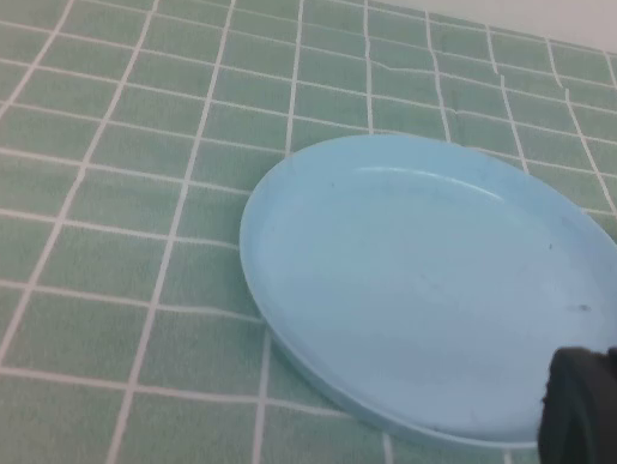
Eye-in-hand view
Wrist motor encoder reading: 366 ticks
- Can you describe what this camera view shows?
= A light blue, round, shallow dish lies on a green cloth patterned with a grid of white lines. A dark, ridged part, likely a gripper finger, pokes in at the lower right. A pale surface is visible beyond the cloth at the top right.
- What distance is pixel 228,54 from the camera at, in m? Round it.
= 0.45
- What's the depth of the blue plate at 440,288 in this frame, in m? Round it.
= 0.33
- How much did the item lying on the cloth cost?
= The photo can't tell me that.
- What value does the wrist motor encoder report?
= 366 ticks
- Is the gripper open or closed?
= Can't tell; only one dark part is visible.
